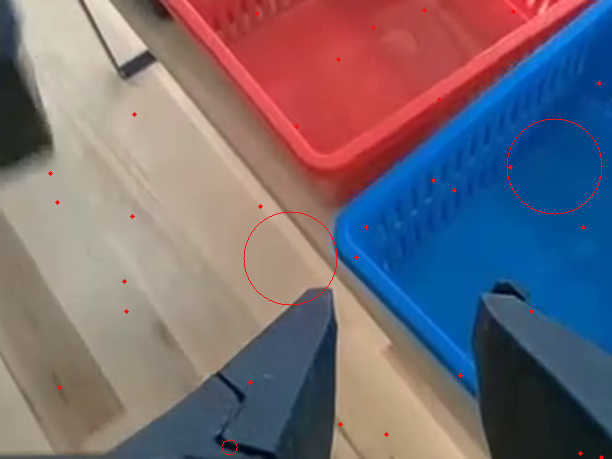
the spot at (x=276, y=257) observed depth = 428 mm
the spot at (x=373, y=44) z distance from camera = 297 mm
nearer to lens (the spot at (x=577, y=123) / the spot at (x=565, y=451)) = The spot at (x=565, y=451)
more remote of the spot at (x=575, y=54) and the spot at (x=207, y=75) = The spot at (x=207, y=75)
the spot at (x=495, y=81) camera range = 234 mm
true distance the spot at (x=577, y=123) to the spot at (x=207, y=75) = 164 mm
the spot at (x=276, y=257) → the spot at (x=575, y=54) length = 235 mm
